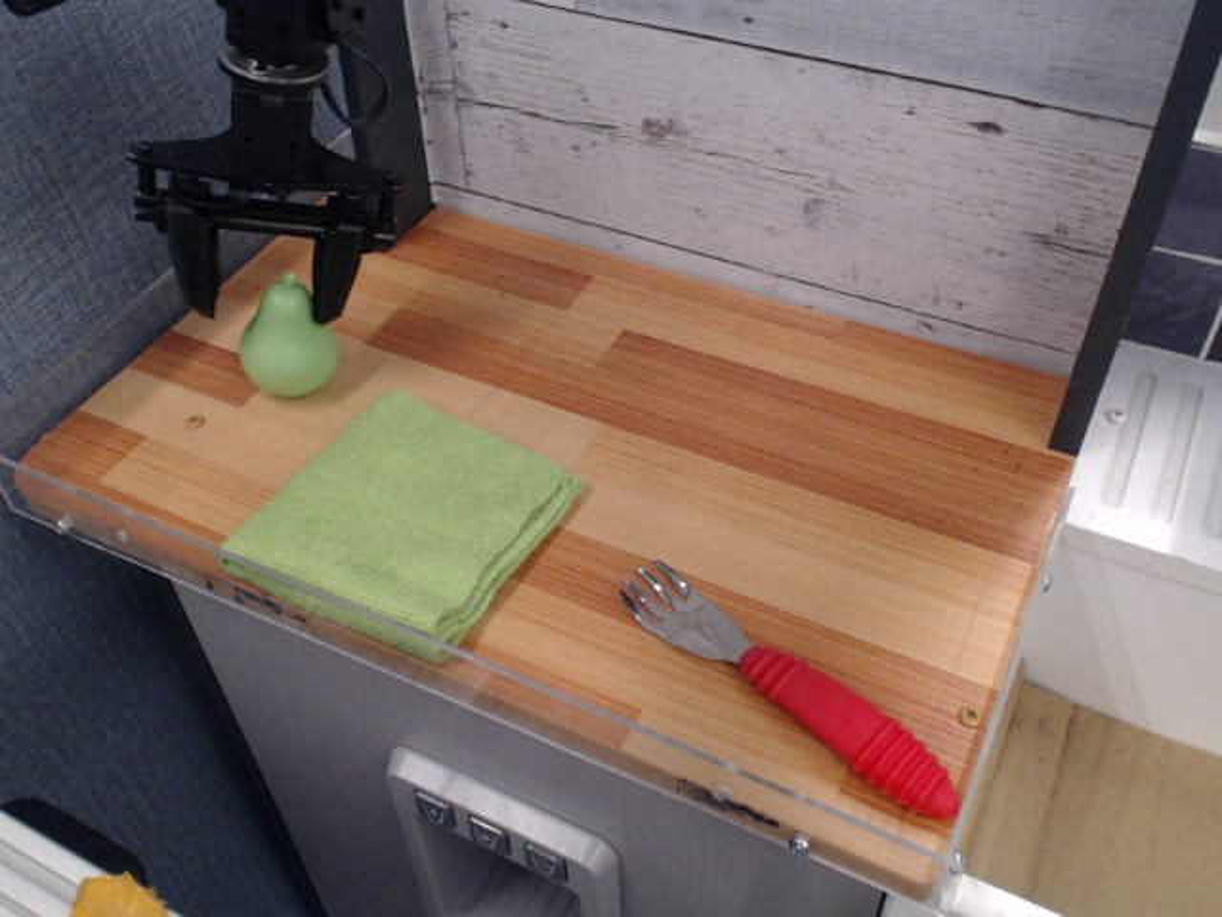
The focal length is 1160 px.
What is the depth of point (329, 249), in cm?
46.7
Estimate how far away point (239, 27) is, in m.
0.41
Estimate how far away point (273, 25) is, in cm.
40.6
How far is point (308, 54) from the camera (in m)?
0.42
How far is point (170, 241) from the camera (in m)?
0.45
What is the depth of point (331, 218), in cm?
46.8
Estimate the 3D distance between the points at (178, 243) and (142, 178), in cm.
2.7
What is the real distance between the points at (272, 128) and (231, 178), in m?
0.03
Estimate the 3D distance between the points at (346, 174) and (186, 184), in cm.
6.1
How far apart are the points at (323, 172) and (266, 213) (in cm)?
2.8
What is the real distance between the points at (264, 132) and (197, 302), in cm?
8.2
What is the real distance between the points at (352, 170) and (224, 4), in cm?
7.6
